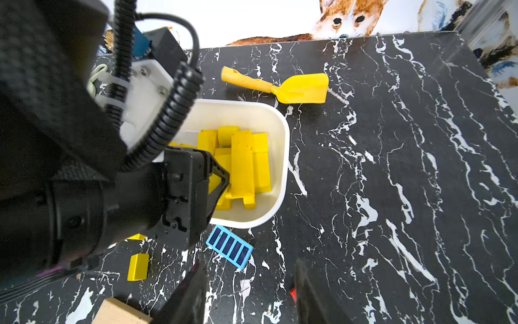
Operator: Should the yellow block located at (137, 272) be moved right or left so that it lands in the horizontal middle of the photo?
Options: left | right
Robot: right
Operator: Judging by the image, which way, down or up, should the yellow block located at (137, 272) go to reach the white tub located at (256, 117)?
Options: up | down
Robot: up
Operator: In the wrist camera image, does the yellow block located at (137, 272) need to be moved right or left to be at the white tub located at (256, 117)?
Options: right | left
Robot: right
